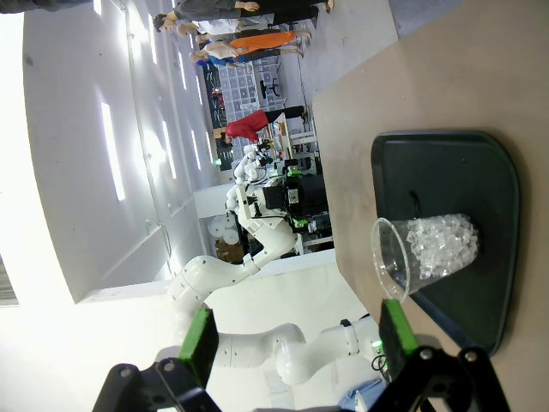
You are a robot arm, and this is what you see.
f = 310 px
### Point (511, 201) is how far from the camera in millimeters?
Measured from the camera, point (511, 201) is 229mm away.

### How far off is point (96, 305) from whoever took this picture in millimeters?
Point (96, 305) sits 1940mm from the camera.

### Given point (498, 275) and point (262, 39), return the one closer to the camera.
Between point (262, 39) and point (498, 275), the nearer to the camera turns out to be point (498, 275).

